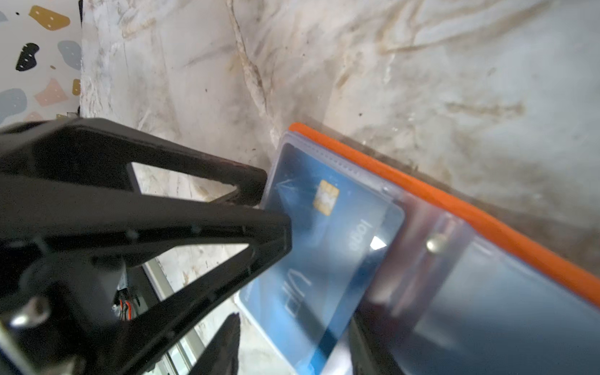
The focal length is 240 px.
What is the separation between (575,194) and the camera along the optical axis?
0.061 m

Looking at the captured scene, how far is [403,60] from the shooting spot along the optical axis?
0.270 feet

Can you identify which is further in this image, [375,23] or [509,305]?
[375,23]

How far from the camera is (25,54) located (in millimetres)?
345

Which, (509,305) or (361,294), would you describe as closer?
(509,305)

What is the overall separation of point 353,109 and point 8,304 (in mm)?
106

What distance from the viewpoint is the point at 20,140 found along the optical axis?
7.3cm

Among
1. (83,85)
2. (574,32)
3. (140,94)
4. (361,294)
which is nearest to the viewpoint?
(574,32)

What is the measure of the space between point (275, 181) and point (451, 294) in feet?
0.238

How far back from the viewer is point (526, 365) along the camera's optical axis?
0.204 feet

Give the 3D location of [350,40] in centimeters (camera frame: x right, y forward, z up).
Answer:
(1.9, 9.3, 5.3)

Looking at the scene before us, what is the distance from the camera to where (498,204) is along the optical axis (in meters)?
0.070

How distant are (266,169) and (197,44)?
96 millimetres

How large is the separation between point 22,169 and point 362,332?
0.112 metres

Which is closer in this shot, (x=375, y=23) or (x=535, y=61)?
(x=535, y=61)

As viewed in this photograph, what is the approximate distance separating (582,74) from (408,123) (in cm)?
3.9

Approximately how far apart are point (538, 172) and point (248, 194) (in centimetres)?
10.4

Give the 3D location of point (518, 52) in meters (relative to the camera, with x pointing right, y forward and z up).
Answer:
(0.058, 0.065, 0.033)

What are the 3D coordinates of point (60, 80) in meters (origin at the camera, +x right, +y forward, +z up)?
(-0.385, 0.382, 0.161)

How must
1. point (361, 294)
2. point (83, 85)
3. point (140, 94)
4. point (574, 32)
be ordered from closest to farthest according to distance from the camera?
1. point (574, 32)
2. point (361, 294)
3. point (140, 94)
4. point (83, 85)

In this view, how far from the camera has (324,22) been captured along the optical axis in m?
0.099

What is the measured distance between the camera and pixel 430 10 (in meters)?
0.077

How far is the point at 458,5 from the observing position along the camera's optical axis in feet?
0.237
